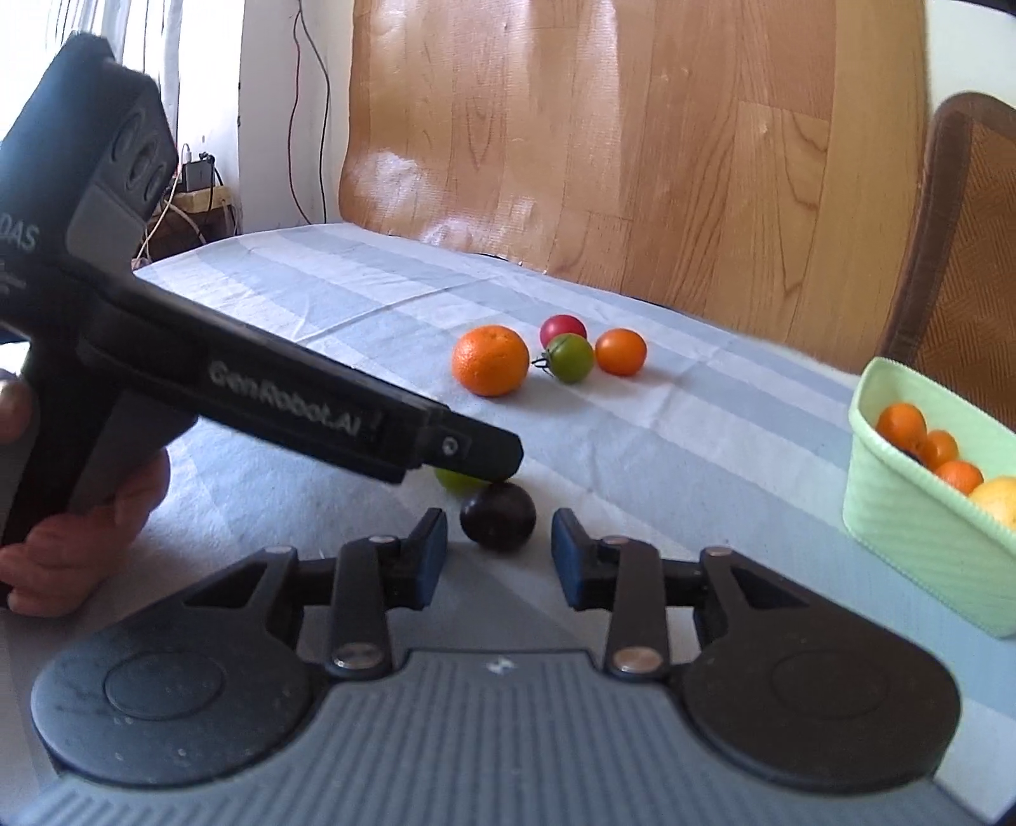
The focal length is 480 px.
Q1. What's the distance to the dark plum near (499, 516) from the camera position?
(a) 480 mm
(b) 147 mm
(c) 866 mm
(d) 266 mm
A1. (b) 147 mm

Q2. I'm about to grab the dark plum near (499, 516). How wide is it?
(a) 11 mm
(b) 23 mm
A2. (b) 23 mm

